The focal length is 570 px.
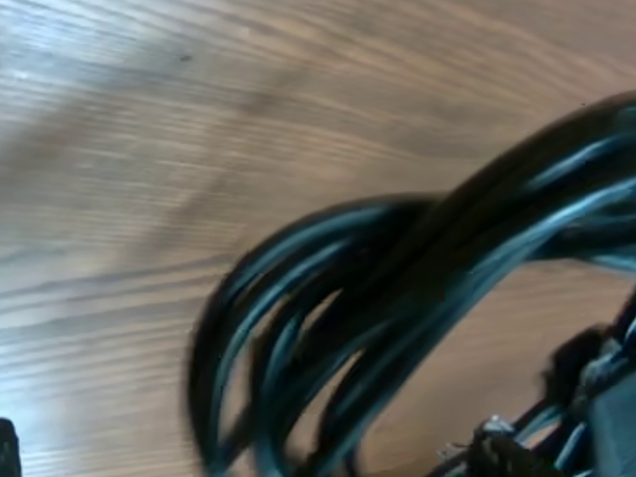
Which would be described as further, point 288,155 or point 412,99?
point 412,99

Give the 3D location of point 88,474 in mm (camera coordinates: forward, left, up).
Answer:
(318, 135, -139)

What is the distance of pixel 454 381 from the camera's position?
0.48 meters

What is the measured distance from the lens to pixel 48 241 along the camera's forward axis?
10.45 inches

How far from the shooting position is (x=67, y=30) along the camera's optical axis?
24.3cm

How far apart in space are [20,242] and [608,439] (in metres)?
0.25

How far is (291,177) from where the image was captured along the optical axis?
332mm

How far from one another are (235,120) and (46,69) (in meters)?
0.10

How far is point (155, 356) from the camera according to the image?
318 mm

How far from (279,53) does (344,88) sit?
0.155ft

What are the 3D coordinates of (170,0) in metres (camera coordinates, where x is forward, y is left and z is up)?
(0.265, 0.070, 0.112)

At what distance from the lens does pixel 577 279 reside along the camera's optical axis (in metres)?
0.53

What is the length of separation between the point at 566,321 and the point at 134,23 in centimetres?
45.5

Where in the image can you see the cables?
(389, 323)

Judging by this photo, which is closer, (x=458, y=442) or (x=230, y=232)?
(x=230, y=232)

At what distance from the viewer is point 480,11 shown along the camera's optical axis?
1.218ft

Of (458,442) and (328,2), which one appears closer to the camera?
(328,2)

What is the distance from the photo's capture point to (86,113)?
258mm
